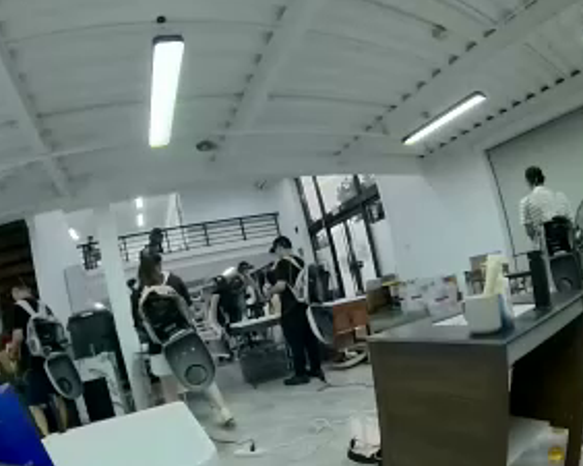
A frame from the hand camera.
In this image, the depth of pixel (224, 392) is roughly 319 cm.
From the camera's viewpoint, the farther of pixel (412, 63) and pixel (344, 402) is pixel (412, 63).
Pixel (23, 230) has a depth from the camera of 322 cm.
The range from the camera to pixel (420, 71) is 332 cm.
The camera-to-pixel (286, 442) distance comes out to 174 cm.
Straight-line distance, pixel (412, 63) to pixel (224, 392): 403 cm.
